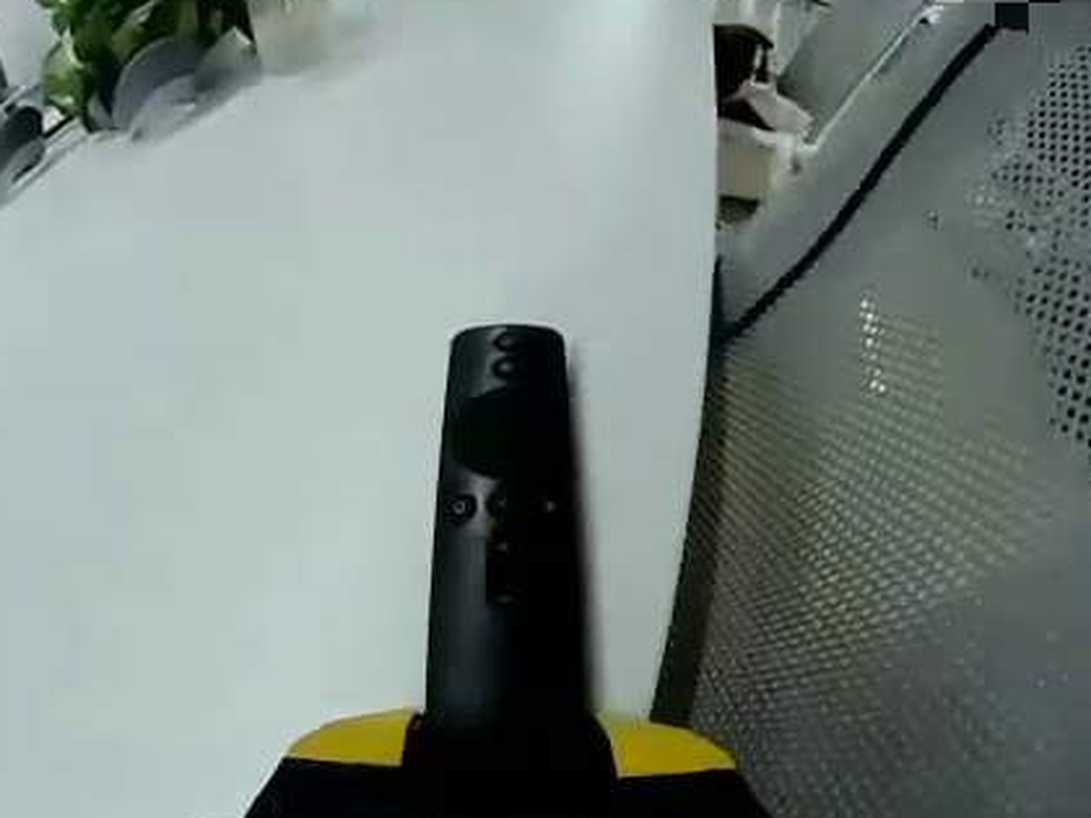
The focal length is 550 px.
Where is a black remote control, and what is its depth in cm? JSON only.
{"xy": [505, 733], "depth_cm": 9.8}
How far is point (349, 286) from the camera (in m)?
0.214
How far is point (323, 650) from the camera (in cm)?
13.3
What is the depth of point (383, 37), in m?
0.457
